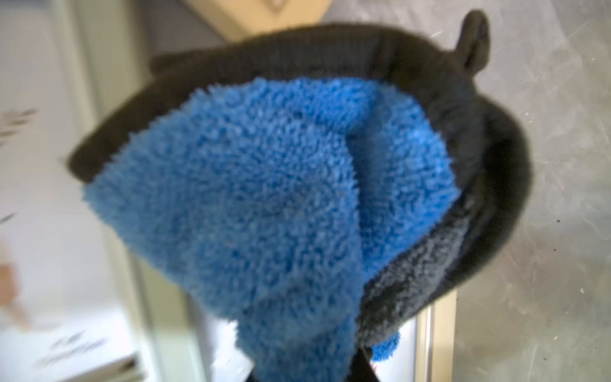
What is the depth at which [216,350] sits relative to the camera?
0.376 ft

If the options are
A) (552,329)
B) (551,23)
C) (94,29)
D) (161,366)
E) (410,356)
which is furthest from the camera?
(552,329)

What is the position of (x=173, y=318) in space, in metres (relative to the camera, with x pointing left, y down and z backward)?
(0.064, 0.060, -0.103)

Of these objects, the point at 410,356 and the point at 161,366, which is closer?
the point at 161,366

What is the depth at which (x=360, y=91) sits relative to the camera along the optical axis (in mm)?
55

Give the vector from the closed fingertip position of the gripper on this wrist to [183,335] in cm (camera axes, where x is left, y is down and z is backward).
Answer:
(6.1, 1.9, -1.0)

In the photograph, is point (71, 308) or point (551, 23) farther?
point (551, 23)

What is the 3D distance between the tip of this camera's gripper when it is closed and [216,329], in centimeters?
5.5

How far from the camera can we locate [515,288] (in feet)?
0.69

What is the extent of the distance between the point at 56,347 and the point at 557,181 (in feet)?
1.30

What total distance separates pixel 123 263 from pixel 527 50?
32.7 centimetres

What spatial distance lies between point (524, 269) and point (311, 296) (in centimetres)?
27.7

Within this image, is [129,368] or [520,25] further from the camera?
[520,25]

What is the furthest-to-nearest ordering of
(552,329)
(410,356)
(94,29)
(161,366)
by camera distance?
(552,329)
(410,356)
(161,366)
(94,29)

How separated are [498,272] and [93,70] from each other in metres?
0.31

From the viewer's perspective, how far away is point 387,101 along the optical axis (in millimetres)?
55

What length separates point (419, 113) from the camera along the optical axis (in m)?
0.05

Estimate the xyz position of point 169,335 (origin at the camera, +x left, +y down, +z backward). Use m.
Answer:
(0.066, 0.068, -0.103)

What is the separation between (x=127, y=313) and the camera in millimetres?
98

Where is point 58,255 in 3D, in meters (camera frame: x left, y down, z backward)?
(0.102, 0.027, -0.087)

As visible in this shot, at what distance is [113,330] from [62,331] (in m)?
0.02

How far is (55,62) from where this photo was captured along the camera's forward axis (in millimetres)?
83

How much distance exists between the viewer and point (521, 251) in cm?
21.0

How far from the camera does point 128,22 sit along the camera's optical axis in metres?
0.09

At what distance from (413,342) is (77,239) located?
0.22 m

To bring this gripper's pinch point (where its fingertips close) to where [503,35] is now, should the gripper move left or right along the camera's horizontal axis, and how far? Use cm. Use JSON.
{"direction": "right", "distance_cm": 16.5}

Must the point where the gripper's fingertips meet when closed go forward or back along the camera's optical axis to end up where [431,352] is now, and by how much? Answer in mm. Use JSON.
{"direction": "forward", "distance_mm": 79}
